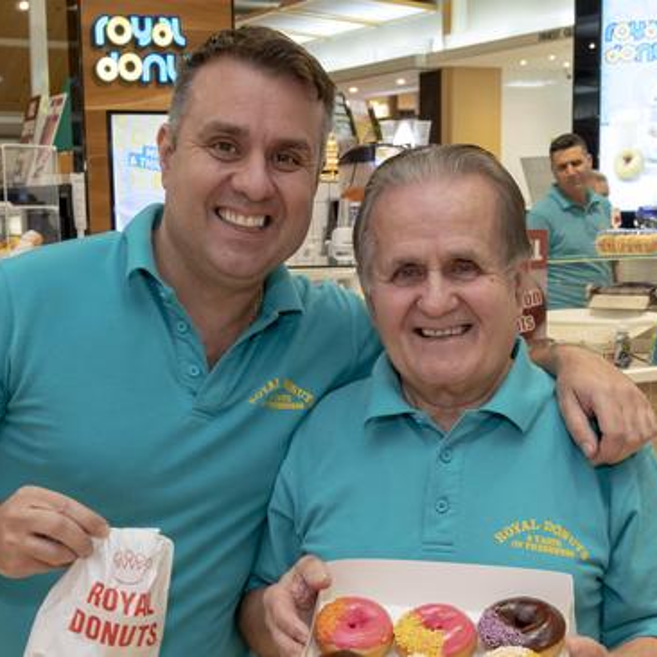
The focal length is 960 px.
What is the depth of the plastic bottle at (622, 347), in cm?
434.0
